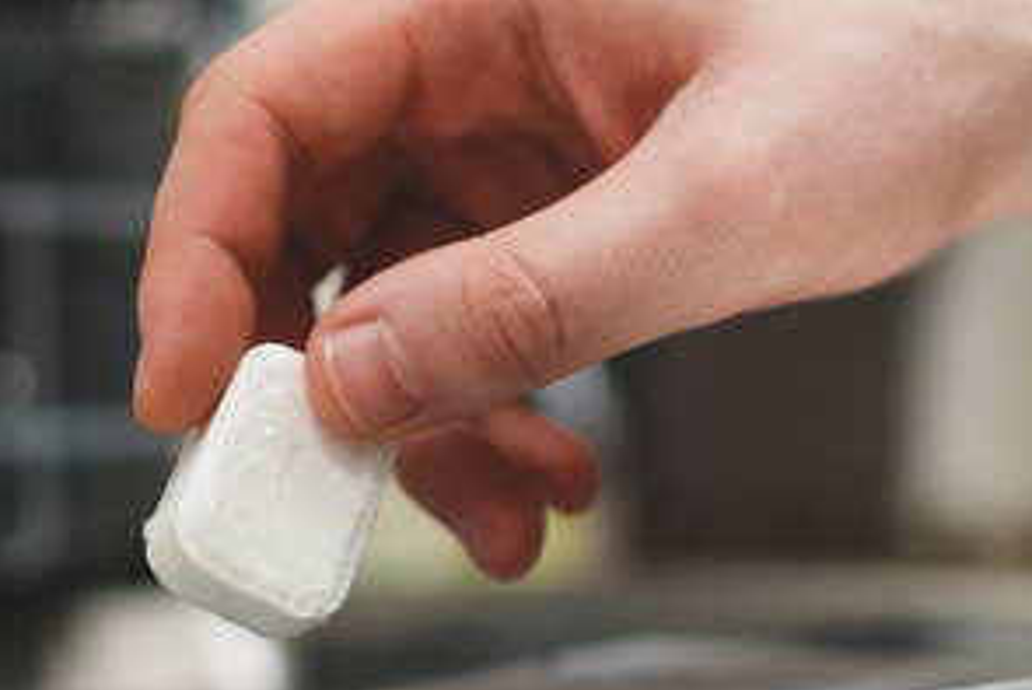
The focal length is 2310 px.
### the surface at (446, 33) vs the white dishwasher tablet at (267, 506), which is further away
surface at (446, 33)

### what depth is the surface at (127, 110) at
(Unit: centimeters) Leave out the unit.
73.5

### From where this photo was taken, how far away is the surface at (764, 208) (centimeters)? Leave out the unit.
37.5

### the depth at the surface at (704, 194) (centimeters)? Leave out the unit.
36.5

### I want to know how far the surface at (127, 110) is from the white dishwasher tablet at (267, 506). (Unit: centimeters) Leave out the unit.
42.1

